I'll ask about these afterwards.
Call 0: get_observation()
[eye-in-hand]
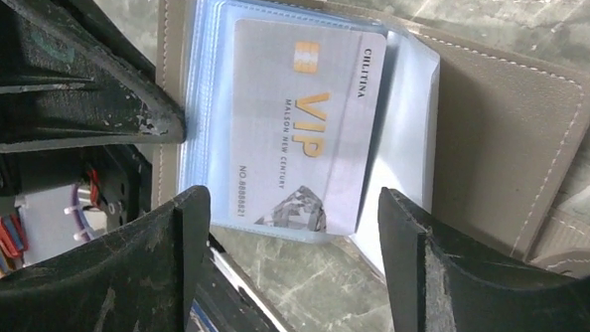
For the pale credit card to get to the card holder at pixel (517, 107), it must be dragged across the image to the right.
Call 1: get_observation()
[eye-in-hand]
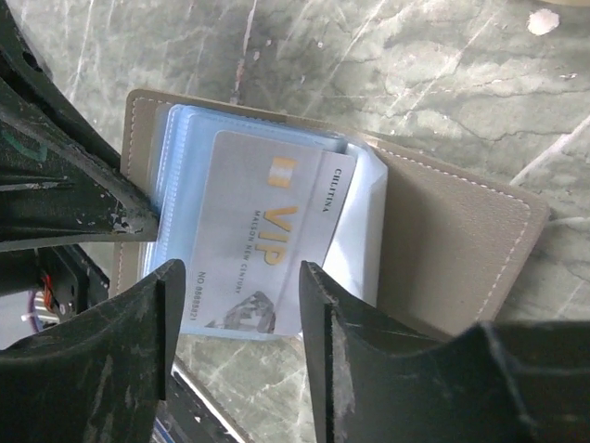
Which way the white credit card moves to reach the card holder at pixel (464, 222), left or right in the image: right.
